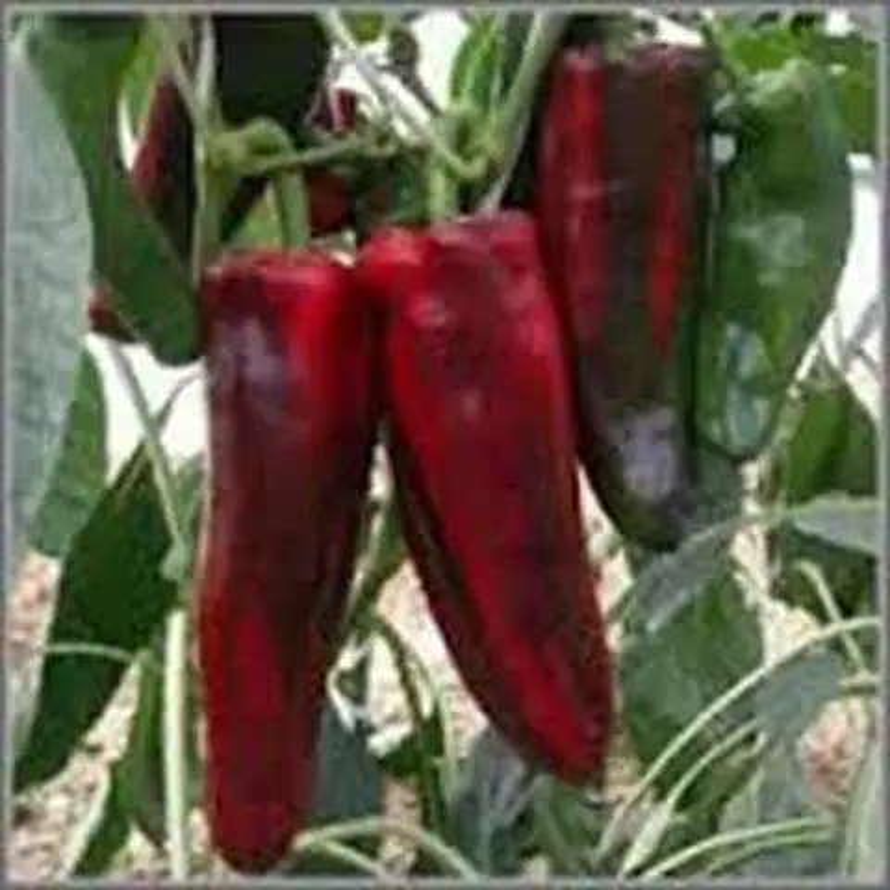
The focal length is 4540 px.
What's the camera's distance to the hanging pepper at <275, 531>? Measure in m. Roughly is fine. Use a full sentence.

From the lens, the hanging pepper at <275, 531> is about 1.07 m away.

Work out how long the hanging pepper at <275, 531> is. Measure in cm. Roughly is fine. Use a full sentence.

The object referred to as the hanging pepper at <275, 531> is roughly 14 cm long.

